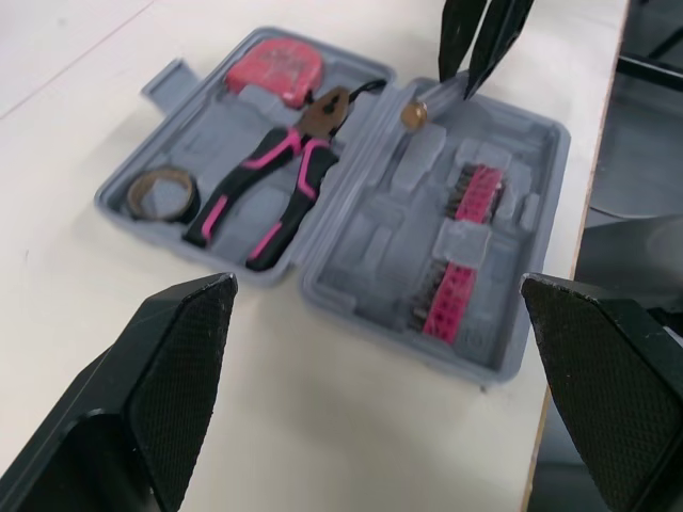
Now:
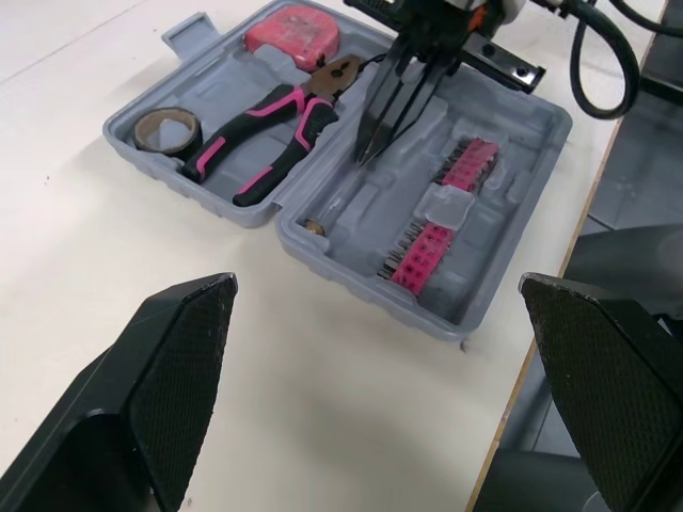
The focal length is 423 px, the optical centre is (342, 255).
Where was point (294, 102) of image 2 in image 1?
[290, 147]
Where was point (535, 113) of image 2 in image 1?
[532, 129]
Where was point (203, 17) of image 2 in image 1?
[180, 64]
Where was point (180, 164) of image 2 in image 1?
[184, 232]
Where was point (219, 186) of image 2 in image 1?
[228, 249]
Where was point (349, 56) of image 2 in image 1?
[337, 87]
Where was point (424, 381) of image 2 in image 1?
[471, 432]
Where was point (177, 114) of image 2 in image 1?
[169, 174]
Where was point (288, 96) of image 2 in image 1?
[284, 141]
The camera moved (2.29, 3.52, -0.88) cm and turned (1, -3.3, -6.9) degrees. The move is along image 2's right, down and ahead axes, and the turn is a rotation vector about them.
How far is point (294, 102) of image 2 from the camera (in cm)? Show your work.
In image 1: (290, 147)
Lens distortion: small
With the camera's turn undone = (290, 147) rotated by (-1, 3.3, 6.9) degrees = (327, 151)
Disparity in y = 151 - 102 = 49 px
Pixels from centre = 151 - 255 = -104 px
Depth = (focal length * move down - pixels from centre * move ahead) / disparity = (423 * 3.52 - (-104) * (-0.88)) / 49 = (1488.96 - 91.52) / 49 = 1397.44 / 49 = 28.5 cm
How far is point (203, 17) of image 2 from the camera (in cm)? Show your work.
In image 1: (180, 64)
Lens distortion: small
With the camera's turn undone = (180, 64) rotated by (-1, 3.3, 6.9) degrees = (231, 60)
Disparity in y = 60 - 17 = 43 px
Pixels from centre = 60 - 255 = -195 px
Depth = (focal length * move down - pixels from centre * move ahead) / disparity = (423 * 3.52 - (-195) * (-0.88)) / 43 = (1488.96 - 171.6) / 43 = 1317.36 / 43 = 30.6 cm
